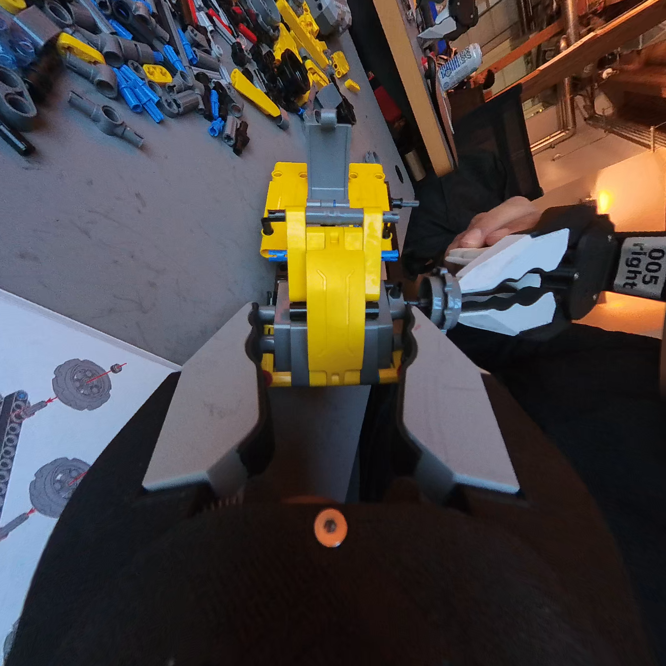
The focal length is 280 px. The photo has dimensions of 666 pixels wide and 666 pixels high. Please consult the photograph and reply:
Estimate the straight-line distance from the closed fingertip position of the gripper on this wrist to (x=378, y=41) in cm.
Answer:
62.9

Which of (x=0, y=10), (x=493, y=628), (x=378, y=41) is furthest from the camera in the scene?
(x=378, y=41)

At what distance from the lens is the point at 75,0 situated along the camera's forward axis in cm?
11.1

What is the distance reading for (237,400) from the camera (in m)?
0.080

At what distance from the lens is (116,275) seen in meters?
0.105

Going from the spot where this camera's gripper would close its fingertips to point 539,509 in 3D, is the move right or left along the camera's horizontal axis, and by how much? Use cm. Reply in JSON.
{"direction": "right", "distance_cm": 4.2}

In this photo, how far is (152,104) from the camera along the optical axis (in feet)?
0.424

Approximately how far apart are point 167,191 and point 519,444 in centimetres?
16.6

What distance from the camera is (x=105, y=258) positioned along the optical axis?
0.103 metres

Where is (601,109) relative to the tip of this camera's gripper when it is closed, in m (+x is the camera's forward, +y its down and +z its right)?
(4.612, -3.791, 4.581)

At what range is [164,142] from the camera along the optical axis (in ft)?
0.443

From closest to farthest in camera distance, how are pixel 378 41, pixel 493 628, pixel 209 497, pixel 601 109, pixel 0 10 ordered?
1. pixel 493 628
2. pixel 209 497
3. pixel 0 10
4. pixel 378 41
5. pixel 601 109

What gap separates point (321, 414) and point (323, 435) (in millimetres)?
13

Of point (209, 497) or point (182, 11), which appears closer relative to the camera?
point (209, 497)

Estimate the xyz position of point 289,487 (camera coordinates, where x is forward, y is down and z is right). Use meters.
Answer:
(0.146, 0.081, -0.023)

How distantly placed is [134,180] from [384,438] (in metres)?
0.325

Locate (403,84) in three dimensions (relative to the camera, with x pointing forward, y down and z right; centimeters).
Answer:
(49.6, -44.2, 12.5)

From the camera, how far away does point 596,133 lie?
4.835 meters

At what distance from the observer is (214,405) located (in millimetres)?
78

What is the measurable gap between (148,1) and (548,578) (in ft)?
0.863

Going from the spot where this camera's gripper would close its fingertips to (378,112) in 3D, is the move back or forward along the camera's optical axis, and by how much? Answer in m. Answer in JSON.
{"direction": "forward", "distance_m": 0.358}

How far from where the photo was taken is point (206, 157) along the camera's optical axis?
0.506 feet

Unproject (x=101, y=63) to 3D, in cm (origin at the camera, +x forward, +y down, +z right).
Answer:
(11.3, -10.9, -9.4)

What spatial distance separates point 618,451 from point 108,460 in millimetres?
380

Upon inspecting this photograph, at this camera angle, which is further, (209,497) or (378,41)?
(378,41)

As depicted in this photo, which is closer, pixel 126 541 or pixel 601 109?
pixel 126 541

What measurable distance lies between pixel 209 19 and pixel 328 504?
10.99 inches
